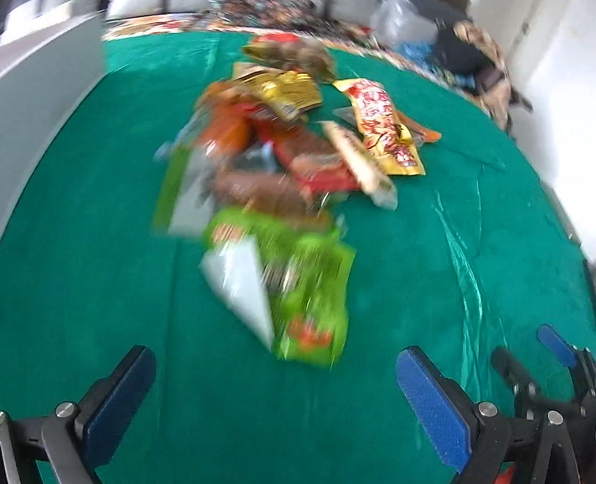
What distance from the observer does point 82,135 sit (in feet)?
0.695

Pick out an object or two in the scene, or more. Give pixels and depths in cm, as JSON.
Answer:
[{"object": "green cloth", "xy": [86, 272], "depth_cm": 14.3}, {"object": "yellow-and-red packet", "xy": [386, 129], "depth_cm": 27.7}, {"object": "green packet", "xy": [313, 299], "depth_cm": 15.7}]

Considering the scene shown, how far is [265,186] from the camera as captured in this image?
0.617ft

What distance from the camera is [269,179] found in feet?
0.620

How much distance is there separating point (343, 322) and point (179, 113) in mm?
253

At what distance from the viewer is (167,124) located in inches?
9.52

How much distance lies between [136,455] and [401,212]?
0.263 metres

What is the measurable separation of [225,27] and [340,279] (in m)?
0.977

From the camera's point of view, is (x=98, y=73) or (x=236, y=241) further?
(x=98, y=73)

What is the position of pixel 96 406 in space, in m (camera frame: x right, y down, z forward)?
(-0.056, 0.046, 0.055)

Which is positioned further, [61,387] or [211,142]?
[211,142]

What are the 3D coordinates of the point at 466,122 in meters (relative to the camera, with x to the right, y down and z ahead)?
(0.359, -0.257, 0.488)

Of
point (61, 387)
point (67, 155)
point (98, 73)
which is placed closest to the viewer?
point (61, 387)

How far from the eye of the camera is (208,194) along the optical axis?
19.3cm

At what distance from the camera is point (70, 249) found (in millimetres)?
148

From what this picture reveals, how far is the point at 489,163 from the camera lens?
0.395 m

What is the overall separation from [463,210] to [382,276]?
160 millimetres

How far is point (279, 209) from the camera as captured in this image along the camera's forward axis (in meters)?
0.189
